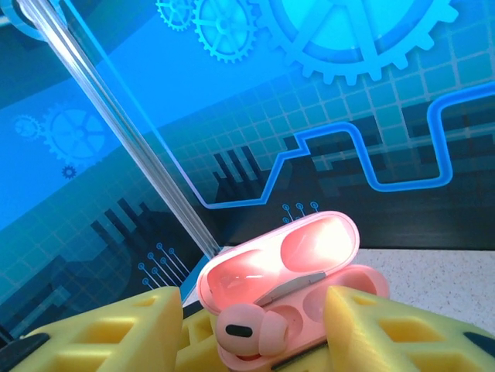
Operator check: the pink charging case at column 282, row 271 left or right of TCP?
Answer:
right
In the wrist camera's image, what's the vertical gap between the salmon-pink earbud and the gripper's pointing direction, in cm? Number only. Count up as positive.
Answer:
-0.6
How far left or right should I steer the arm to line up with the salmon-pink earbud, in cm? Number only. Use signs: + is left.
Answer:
+0.1
